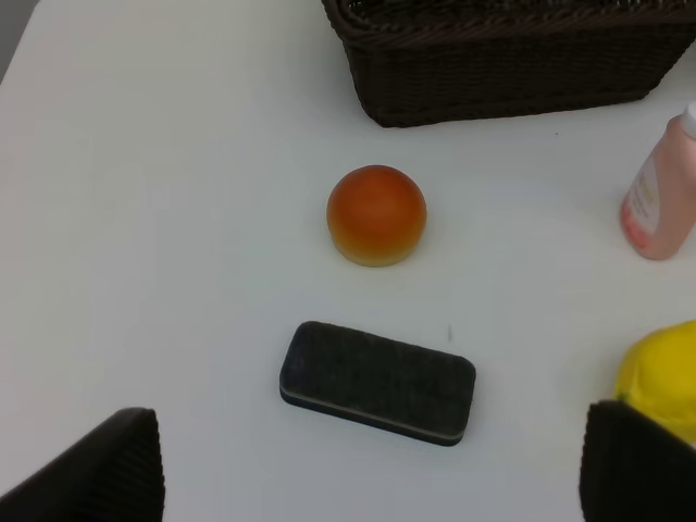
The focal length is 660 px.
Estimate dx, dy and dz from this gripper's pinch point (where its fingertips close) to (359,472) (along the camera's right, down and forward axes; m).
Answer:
(-0.001, 0.063, 0.174)

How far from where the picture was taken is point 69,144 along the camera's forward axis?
402 millimetres

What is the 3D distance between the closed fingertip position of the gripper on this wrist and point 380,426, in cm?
17.3

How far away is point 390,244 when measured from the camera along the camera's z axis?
321 mm

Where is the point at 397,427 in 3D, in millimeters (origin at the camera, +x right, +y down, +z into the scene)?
(19, 71, 288)

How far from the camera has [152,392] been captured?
311mm

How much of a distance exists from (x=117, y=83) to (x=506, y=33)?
0.832ft

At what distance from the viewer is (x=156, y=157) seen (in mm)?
399

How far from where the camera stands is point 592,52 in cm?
35.6

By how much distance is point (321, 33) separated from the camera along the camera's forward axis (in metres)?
0.454

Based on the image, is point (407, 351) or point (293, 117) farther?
point (293, 117)

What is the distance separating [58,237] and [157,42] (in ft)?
0.560

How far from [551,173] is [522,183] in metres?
0.020

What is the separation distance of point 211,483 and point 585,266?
22.3 cm

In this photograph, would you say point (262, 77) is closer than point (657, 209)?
No

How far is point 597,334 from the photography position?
1.110 ft

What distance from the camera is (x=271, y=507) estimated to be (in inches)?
11.26

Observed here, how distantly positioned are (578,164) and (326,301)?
0.178 m

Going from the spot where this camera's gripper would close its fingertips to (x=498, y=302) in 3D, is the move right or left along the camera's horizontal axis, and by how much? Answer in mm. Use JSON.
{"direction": "right", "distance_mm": 73}

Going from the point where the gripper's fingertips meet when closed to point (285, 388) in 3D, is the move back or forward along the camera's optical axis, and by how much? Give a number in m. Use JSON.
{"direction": "forward", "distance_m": 0.171}

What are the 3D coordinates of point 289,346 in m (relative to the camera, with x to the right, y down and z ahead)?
(-0.030, 0.038, 0.307)

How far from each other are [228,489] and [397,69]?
0.223 m

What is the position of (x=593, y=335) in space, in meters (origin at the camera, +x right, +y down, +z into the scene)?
(0.122, 0.036, 0.338)

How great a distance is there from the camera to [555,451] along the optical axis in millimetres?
304
